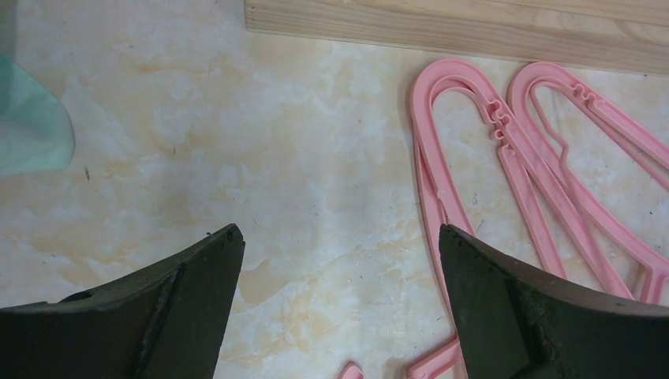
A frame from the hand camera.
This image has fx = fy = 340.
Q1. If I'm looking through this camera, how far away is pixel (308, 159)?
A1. Maybe 0.258 m.

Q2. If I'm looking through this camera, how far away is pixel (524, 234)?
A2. Maybe 0.297 m.

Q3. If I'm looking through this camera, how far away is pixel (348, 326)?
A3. Maybe 0.259 m.

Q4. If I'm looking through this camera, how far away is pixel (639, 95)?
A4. Maybe 0.334 m.

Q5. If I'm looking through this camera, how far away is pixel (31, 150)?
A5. Maybe 0.209 m.

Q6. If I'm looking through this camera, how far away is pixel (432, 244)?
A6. Maybe 0.270 m.

